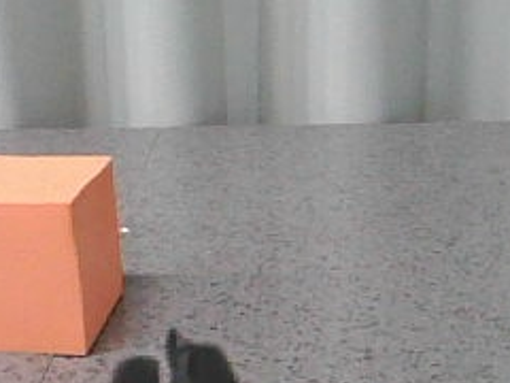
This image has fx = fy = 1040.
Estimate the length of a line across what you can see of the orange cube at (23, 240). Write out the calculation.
Actual size ~ 8.3 cm
Opposite edges: (23, 156), (23, 352)
Apparent size = 352 - 156 = 196 px
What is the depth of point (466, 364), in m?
0.381
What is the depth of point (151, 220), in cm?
54.6
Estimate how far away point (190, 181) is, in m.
0.606
